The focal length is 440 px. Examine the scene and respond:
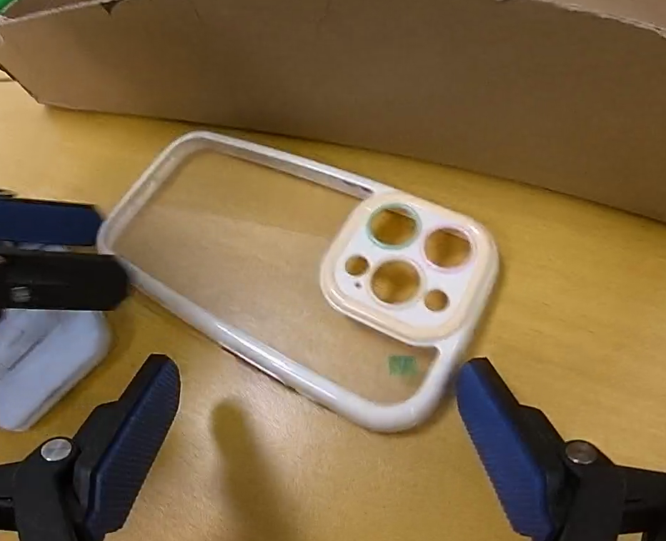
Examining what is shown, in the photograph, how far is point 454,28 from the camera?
9.2cm

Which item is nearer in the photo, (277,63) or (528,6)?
(528,6)

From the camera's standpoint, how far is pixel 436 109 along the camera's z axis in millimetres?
124

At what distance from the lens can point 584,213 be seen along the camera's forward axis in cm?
13.2

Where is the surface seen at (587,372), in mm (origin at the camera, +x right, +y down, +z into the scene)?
(74, 31, 110)

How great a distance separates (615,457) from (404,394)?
0.218 ft

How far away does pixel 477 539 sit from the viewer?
9.7 centimetres

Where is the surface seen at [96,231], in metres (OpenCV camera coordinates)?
(-0.098, -0.015, 0.162)

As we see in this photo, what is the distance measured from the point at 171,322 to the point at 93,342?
0.097 feet

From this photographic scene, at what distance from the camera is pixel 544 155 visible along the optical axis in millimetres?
123

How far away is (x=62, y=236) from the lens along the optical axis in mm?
150

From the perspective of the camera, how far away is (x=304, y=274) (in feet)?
0.47

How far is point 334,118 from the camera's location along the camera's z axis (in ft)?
0.49

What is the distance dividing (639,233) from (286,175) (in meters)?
0.13

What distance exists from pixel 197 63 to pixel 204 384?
0.11 metres

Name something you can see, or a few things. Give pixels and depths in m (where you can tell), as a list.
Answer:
- cardboard box (421, 83): 0.115 m
- clear phone case (314, 275)
- pale lavender phone stand (43, 354): 0.134 m

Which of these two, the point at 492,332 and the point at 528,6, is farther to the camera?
the point at 492,332
